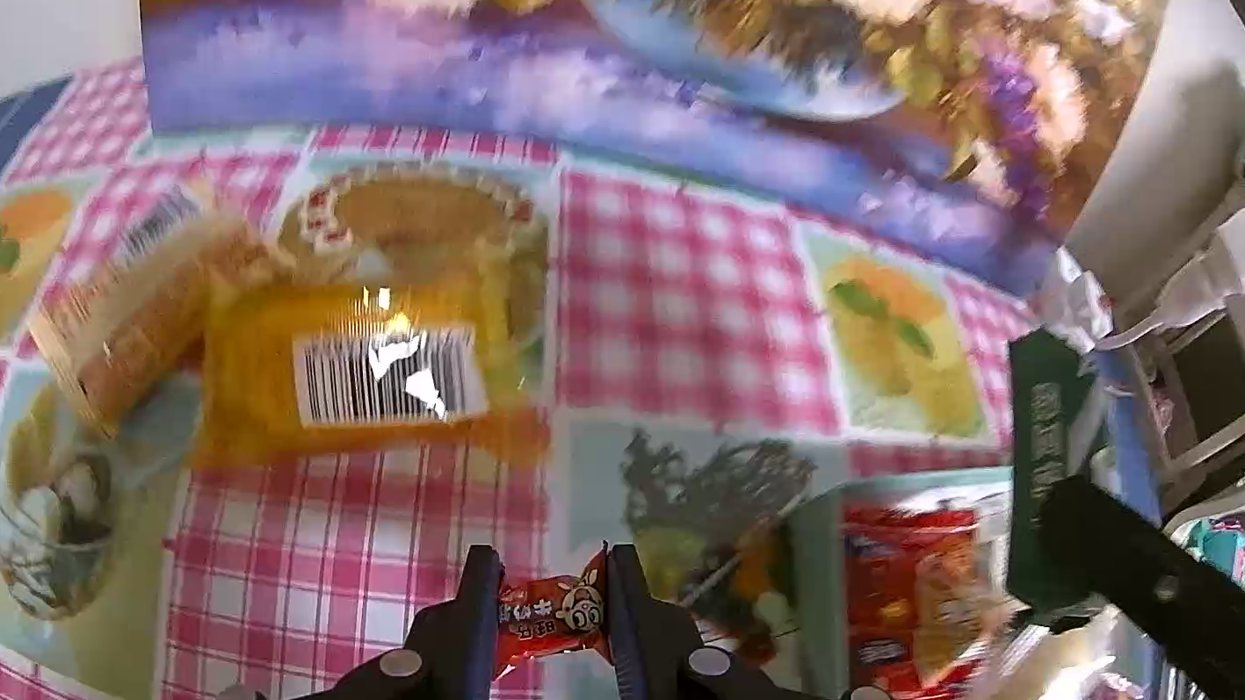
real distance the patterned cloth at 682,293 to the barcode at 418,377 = 5 in
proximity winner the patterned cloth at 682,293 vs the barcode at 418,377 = the barcode
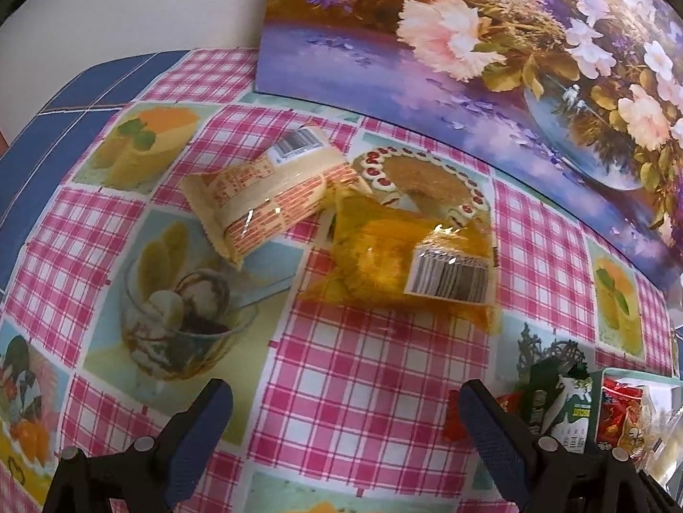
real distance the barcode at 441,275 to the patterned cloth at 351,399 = 3 in
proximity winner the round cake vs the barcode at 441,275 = the barcode
